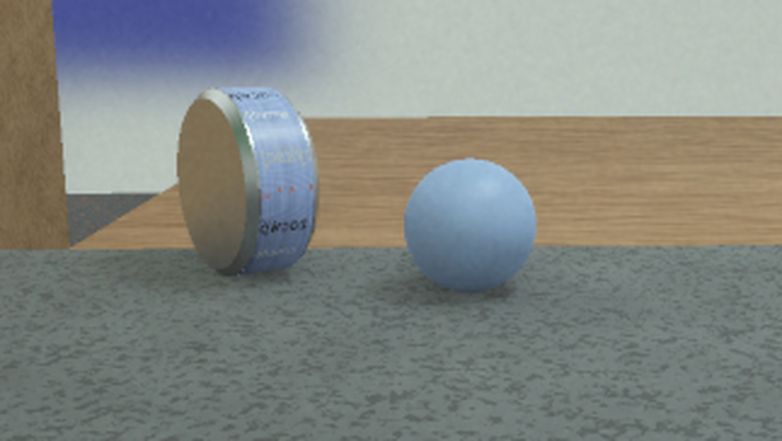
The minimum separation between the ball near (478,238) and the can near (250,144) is 0.040 metres.
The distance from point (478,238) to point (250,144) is 0.105 metres.
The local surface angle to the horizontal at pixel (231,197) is 90°.
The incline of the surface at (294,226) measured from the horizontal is 68°.
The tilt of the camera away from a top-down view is 80°.
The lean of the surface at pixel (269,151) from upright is 24°.
